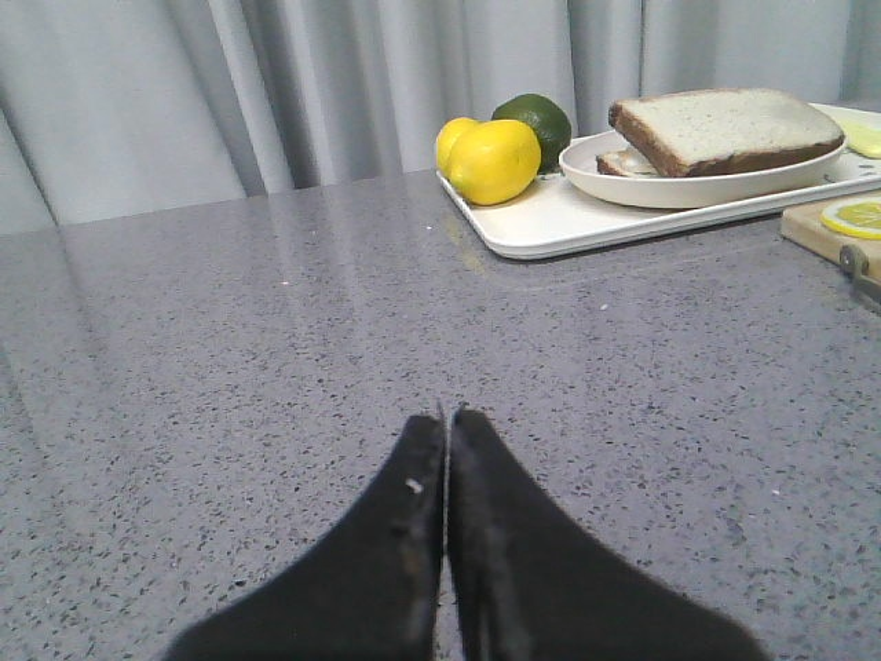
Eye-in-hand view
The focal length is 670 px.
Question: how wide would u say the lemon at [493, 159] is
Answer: 7.8 centimeters.

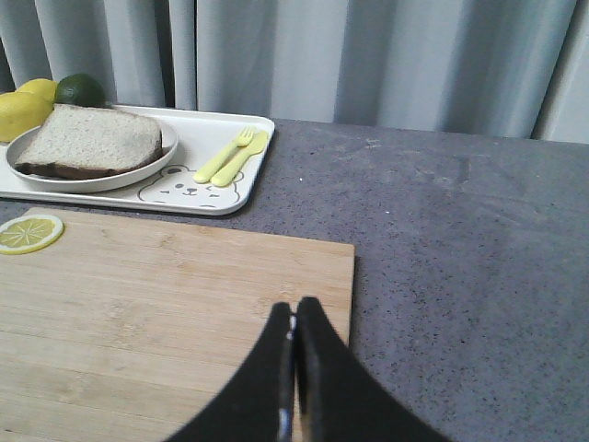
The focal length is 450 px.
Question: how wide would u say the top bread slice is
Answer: 14.1 centimeters.

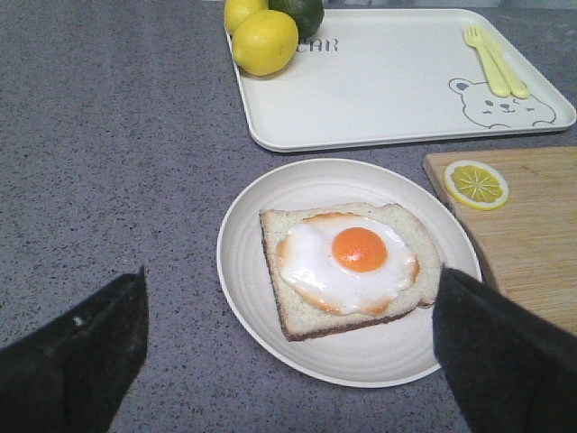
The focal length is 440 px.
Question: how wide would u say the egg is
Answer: 8.8 centimeters.

